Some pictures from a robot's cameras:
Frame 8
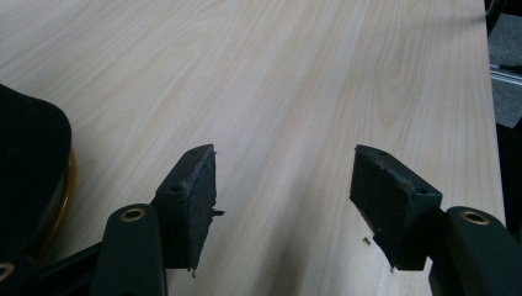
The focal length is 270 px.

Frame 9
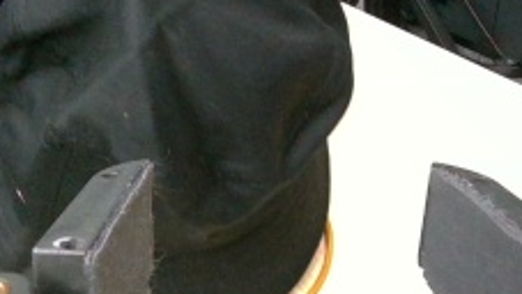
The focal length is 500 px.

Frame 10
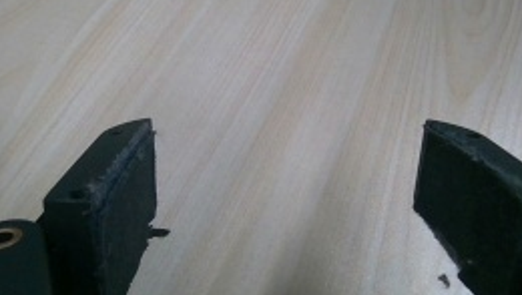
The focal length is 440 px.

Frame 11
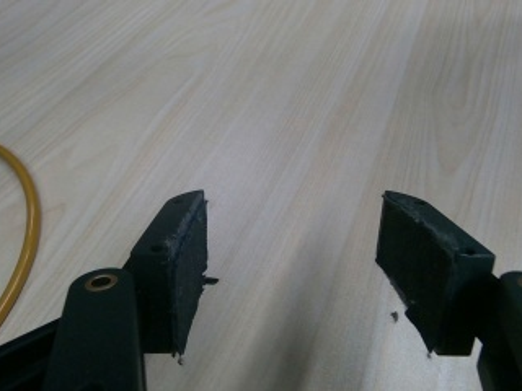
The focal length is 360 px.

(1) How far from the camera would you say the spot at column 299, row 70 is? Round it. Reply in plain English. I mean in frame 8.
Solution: About 21 centimeters.
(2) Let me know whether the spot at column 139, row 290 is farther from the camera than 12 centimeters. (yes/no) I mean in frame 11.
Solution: No
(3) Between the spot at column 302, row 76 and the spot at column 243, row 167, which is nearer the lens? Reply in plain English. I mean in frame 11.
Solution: Going with the spot at column 243, row 167.
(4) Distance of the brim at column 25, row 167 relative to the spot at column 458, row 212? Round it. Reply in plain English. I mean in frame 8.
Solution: roughly 17 centimeters
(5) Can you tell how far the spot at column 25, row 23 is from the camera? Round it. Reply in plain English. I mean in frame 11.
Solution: Roughly 26 centimeters from the viewpoint.
